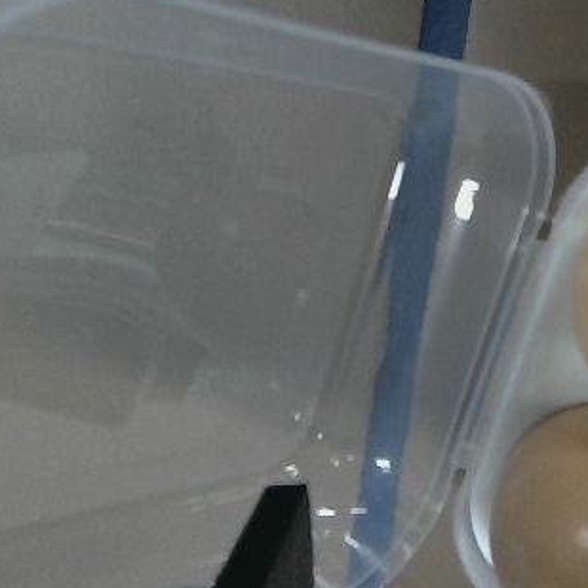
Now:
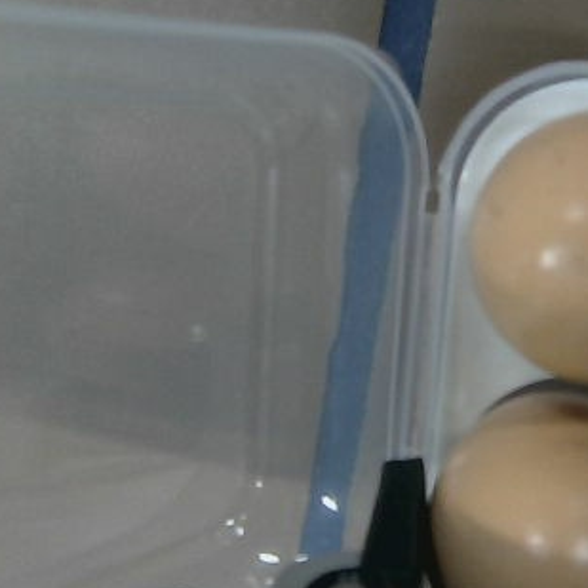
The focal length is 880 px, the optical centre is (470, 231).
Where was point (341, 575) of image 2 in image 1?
on the gripper
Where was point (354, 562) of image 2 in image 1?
on the gripper
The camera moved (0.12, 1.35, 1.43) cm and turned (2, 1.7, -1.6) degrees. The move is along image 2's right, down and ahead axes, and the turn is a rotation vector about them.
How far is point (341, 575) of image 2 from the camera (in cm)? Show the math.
Match in image 1: it moves with the camera, so can't triangulate
Depth ≈ 11.5 cm
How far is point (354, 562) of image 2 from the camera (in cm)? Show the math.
Match in image 1: it moves with the camera, so can't triangulate
Depth ≈ 11.9 cm
